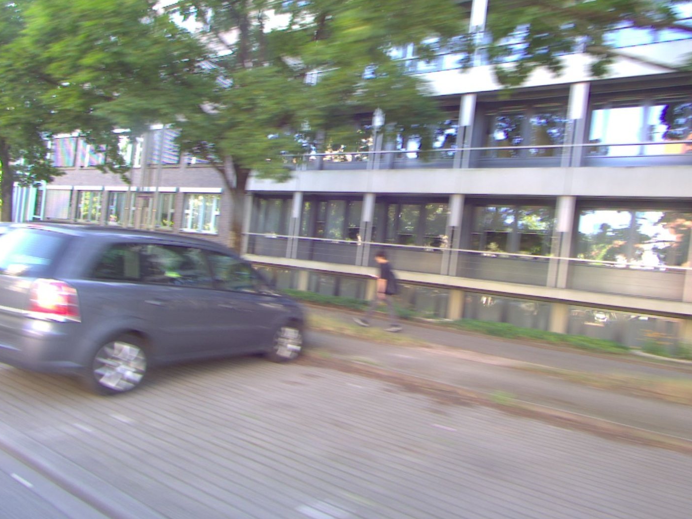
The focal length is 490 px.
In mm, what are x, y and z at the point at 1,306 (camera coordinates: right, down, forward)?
(-3062, 407, 4432)

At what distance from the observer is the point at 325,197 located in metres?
22.7

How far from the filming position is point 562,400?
6116mm

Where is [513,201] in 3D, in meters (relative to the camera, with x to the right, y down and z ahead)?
(6.15, -2.05, 17.84)

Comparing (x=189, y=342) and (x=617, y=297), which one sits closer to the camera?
(x=189, y=342)

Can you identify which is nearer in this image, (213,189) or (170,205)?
(213,189)

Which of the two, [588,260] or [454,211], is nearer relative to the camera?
[588,260]

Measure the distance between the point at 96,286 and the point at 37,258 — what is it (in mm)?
526

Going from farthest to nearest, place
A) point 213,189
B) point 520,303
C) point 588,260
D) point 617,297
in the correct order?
point 213,189
point 520,303
point 588,260
point 617,297

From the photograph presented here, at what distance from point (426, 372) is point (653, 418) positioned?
2856 mm

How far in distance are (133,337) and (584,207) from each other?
1553 centimetres

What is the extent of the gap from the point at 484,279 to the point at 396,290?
329 inches

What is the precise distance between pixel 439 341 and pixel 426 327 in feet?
7.62

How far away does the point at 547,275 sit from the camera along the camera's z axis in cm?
1692

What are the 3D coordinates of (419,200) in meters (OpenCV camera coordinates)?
(3.00, -2.31, 19.90)

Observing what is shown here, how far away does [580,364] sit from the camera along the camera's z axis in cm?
901

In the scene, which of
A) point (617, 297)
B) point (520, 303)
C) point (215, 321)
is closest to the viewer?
point (215, 321)

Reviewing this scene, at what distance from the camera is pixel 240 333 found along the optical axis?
614 cm

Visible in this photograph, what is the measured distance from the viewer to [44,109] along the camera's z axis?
10.7 m

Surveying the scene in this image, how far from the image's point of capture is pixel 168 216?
28.7 metres

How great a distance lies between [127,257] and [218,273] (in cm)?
115

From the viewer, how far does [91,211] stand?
110 feet

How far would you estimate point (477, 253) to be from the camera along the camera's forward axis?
1713cm
